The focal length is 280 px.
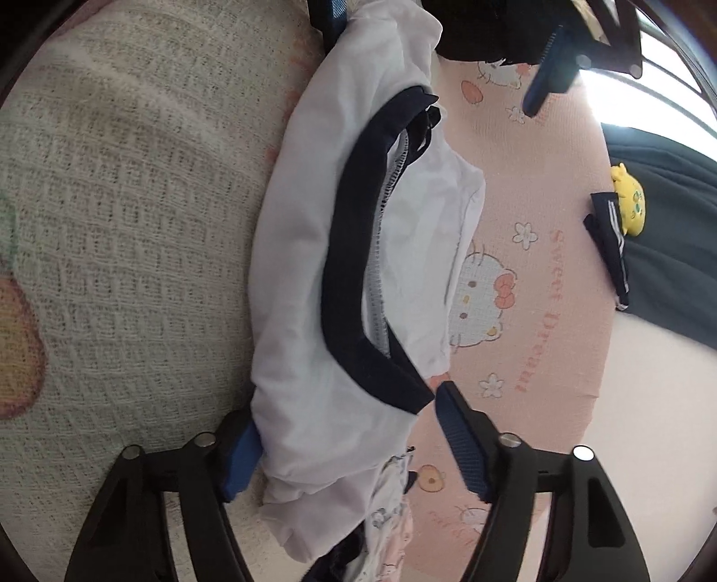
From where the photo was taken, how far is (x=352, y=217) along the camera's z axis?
8.9cm

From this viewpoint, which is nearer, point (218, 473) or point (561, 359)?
point (218, 473)

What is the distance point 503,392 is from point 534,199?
41.2cm

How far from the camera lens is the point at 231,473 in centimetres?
6.3

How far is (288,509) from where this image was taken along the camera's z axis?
0.107 meters

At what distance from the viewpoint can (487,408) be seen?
1.754 ft

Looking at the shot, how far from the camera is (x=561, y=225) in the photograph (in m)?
0.449

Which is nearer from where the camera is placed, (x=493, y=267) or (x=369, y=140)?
(x=369, y=140)

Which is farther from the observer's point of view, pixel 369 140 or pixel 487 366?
pixel 487 366

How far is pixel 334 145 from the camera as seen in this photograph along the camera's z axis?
0.272ft

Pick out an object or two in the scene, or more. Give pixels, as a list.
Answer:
- printed garment (390,515)

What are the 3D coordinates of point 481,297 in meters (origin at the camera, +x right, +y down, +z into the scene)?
(0.240, -0.020, 0.504)

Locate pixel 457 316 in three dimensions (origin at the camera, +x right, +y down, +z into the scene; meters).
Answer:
(0.193, 0.018, 0.519)

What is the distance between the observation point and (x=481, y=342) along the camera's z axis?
20.67 inches

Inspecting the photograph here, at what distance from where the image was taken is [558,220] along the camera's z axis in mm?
449

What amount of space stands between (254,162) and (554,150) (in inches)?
25.68

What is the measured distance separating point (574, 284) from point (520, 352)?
0.627 feet

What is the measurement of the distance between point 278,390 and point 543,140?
680 millimetres
